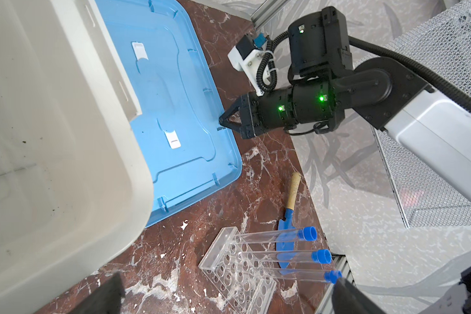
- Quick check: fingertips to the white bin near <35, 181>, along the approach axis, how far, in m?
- 0.136 m
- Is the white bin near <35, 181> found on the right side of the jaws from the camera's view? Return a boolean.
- False
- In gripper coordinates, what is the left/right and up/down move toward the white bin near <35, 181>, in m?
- Left by 0.196 m / down by 0.026 m
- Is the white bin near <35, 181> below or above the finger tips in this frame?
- Above
